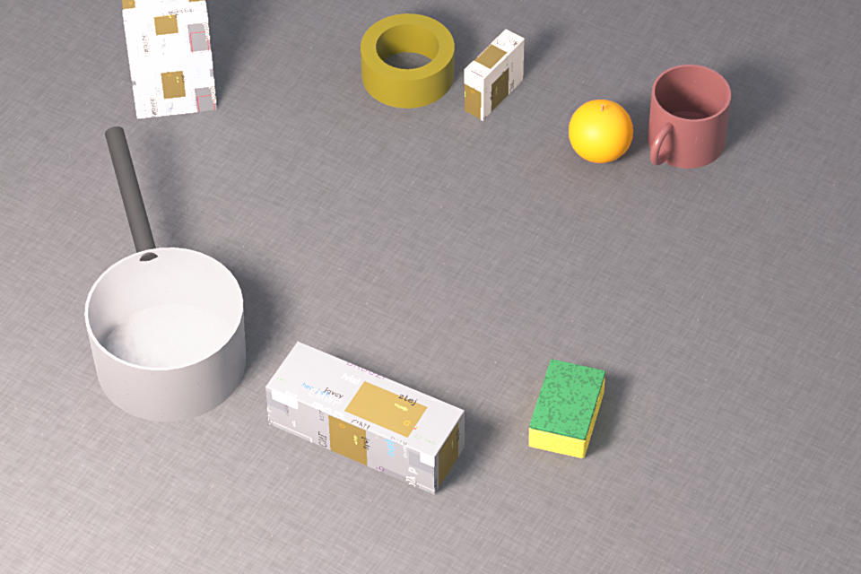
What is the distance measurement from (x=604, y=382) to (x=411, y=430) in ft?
0.761

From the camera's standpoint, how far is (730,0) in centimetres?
321.3

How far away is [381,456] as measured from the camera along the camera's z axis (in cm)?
273.7

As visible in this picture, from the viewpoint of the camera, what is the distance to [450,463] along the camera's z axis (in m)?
2.753

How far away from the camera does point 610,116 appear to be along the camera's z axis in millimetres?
2996

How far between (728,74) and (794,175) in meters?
0.176

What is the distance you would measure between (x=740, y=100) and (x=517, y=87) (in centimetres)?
26.8

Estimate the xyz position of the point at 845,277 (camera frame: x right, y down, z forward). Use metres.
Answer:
(0.469, -0.011, 2.927)

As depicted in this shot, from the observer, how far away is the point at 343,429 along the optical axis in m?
2.735

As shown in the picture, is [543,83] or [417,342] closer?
[417,342]

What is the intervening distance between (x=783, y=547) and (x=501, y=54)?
2.340 feet

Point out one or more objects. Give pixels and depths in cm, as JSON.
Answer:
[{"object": "mug", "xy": [688, 117], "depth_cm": 308.2}]

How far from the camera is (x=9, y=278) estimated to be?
2.935 m

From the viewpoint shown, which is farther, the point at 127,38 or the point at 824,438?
the point at 127,38

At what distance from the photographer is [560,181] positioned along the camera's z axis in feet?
9.918

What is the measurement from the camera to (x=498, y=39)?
3.072 metres

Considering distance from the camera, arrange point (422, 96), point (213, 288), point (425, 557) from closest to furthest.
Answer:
1. point (425, 557)
2. point (213, 288)
3. point (422, 96)

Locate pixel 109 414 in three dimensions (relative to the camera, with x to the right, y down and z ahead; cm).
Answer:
(-34.8, 13.9, 281.1)
